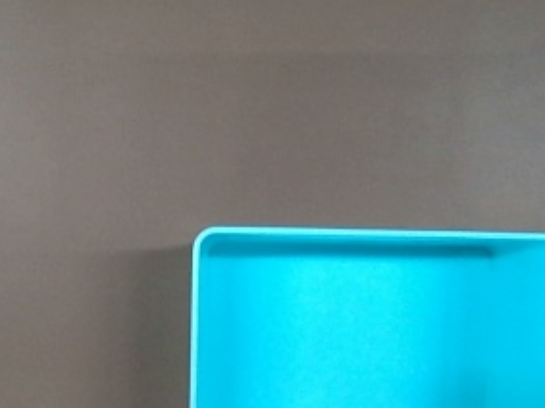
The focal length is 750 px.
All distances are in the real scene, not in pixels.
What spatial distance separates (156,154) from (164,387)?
0.596ft

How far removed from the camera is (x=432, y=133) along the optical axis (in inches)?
23.52

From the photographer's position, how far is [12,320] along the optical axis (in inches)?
22.03

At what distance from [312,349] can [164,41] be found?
0.264 metres

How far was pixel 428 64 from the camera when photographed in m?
0.599

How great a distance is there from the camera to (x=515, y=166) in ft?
1.977

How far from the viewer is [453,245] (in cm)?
58.5

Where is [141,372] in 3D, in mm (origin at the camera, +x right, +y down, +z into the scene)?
(-102, 132, 568)

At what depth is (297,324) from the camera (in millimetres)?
580

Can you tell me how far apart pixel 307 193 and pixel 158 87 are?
140mm

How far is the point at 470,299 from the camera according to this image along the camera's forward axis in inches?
23.38

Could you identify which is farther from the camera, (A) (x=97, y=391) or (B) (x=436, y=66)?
(B) (x=436, y=66)

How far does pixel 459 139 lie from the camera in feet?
1.966

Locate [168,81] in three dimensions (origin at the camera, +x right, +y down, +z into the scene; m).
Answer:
(-0.081, -0.093, 0.579)

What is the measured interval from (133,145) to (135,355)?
16.3 centimetres

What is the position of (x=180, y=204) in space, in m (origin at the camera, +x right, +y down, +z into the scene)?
(-0.072, 0.001, 0.576)

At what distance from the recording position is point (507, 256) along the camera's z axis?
582mm

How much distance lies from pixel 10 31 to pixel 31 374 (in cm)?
26.7

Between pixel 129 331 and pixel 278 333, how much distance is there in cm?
11.6
